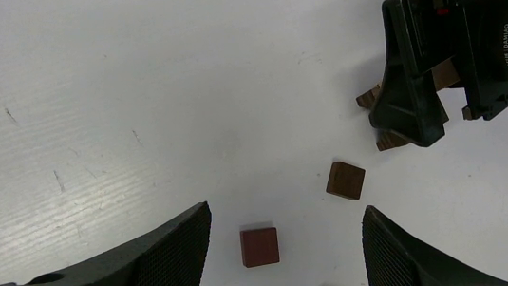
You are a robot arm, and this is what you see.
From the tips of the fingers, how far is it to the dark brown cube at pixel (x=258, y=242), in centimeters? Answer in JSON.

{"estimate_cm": 17}

